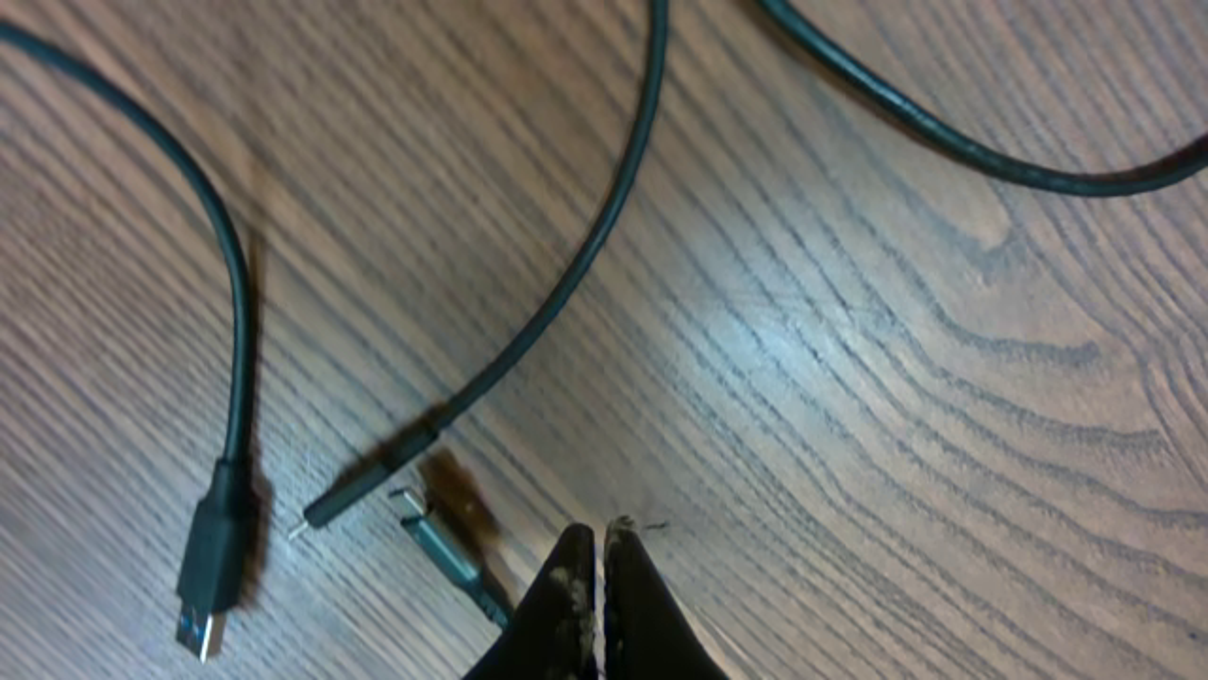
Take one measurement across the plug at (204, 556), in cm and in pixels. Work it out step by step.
Physical size ≈ 1.4 cm
Opposite edges: (185, 552), (241, 566)
Apparent size = √((241 − 185)² + (566 − 552)²) = 58 px
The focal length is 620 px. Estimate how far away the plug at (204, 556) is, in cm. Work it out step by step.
Depth = focal length × physical size ÷ apparent size = 620 × 1.4 ÷ 58 = 15.0 cm
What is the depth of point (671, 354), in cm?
15.0
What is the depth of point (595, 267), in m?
0.145
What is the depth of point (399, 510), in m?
0.156
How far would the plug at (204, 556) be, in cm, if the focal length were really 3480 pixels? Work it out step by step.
Depth = focal length × physical size ÷ apparent size = 3480 × 1.4 ÷ 58 = 84.0 cm
